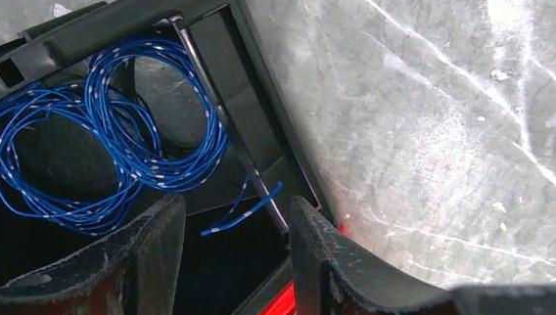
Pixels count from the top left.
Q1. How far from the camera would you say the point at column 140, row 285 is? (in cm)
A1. 9.2 centimetres

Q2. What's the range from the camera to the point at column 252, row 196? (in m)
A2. 0.217 metres

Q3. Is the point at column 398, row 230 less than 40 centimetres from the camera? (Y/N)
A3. Y

